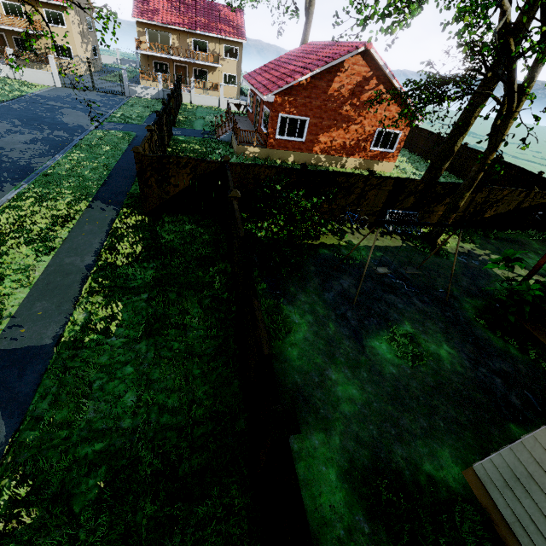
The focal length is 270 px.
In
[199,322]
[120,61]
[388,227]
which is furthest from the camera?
[120,61]

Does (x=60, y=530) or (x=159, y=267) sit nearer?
(x=60, y=530)

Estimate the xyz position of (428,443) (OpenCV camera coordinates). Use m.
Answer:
(3.19, 3.48, 5.59)

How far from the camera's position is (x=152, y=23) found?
32844mm

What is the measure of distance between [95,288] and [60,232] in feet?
11.3

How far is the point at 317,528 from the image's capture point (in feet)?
14.0

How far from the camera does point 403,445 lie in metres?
5.44

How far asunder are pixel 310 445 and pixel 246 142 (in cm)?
1739

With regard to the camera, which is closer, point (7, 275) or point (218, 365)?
point (218, 365)

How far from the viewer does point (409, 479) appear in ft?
16.4

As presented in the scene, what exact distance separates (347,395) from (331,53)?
62.5ft

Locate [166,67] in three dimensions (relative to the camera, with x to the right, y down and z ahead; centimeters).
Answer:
(-1409, -2722, 3622)

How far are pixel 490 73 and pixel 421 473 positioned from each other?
12084 millimetres

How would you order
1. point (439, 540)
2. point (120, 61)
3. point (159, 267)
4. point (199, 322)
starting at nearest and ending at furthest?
point (439, 540) < point (199, 322) < point (159, 267) < point (120, 61)

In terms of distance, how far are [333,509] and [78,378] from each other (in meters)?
5.41

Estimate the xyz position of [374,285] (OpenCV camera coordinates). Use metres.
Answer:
(3.55, 0.43, 9.51)

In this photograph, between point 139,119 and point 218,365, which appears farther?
point 139,119

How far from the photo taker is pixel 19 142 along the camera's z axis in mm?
15055

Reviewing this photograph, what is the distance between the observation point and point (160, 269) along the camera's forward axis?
849 cm

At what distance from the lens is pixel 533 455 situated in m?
4.11

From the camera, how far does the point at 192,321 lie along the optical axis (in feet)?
23.3

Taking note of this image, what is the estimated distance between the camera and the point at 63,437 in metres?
4.80

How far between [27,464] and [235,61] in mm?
45752
